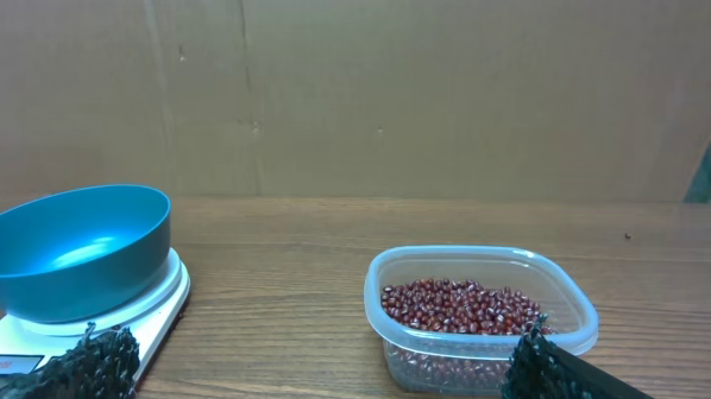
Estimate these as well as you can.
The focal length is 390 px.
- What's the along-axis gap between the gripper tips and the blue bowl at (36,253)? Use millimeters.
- 255 mm
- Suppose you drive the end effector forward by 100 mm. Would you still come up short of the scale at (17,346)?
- yes
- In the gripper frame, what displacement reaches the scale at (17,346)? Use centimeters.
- left by 26 cm, then down by 16 cm, then forward by 17 cm
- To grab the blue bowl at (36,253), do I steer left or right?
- left
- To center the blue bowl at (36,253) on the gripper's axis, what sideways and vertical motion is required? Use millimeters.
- left by 292 mm, then down by 124 mm
